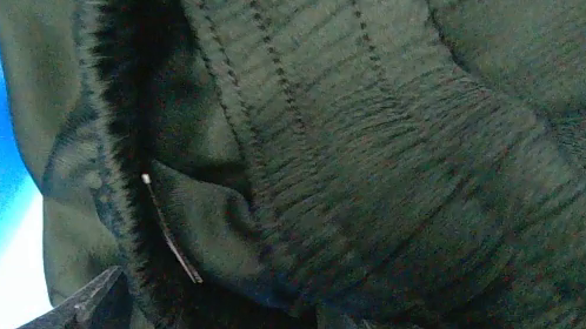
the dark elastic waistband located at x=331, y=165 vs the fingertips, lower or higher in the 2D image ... higher
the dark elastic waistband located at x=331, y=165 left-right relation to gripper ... right
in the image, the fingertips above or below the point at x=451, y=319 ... above
